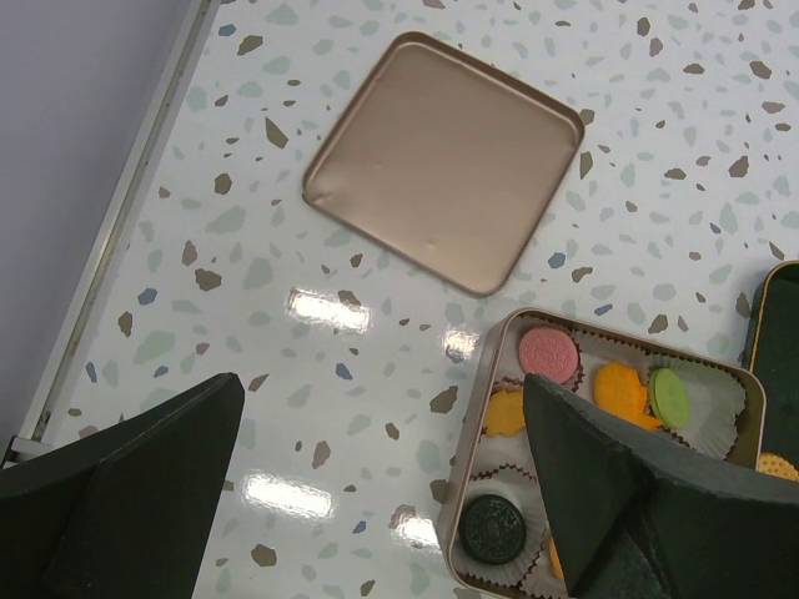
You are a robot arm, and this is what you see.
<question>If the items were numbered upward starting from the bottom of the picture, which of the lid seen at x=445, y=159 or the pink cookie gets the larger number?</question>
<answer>the lid</answer>
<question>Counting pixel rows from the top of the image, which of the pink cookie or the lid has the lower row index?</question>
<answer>the lid</answer>
